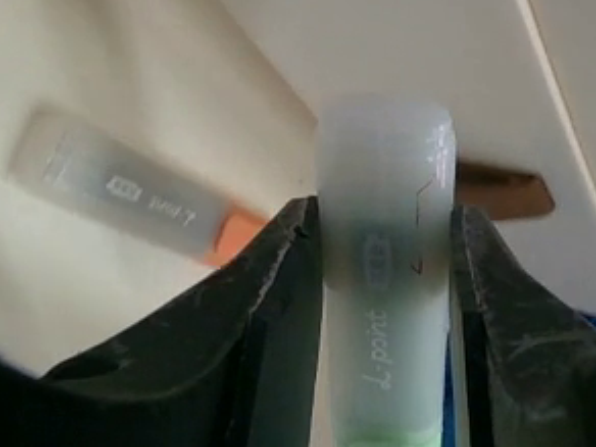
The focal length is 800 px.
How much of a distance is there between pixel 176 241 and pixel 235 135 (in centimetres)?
4.6

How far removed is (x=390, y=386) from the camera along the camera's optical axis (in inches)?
6.18

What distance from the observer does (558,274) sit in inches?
10.58

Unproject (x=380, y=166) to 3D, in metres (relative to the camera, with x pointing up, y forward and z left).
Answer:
(0.009, 0.132, -0.014)

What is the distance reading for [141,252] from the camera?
0.886 feet

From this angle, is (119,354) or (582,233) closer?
(119,354)

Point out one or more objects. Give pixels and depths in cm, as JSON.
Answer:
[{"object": "green highlighter", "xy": [384, 327], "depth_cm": 14.9}, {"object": "orange marker", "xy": [137, 188], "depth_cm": 25.0}]

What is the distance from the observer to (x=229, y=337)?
8.6 cm

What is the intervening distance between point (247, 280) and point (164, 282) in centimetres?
18.5

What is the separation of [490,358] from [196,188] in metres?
0.205

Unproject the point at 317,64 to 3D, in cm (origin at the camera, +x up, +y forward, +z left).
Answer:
(3.8, 19.0, -0.5)

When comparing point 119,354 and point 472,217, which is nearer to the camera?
point 119,354

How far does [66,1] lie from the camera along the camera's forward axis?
0.224 m

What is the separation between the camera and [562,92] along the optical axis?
0.159m

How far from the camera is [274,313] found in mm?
96

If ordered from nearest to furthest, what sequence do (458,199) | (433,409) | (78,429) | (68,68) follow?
(78,429) → (433,409) → (458,199) → (68,68)

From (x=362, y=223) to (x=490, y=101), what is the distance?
2.07 inches

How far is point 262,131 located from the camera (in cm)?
30.2
